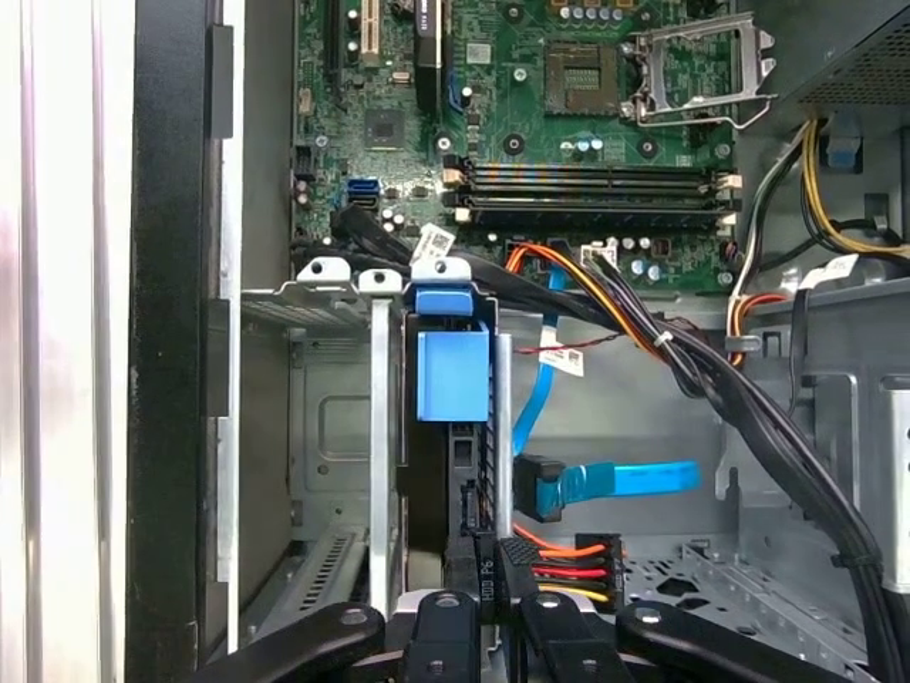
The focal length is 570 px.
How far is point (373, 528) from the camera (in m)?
0.166
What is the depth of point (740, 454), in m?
0.267
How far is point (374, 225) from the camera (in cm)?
24.6
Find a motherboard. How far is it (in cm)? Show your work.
Location: (475, 120)
Edges: (293, 147), (732, 147)
Size in the image = 732 - 293 = 439 px
Actual size ~ 24.0 cm
Depth = focal length * actual size / size in the image = 570 * 24.0 / 439 = 31.2 cm
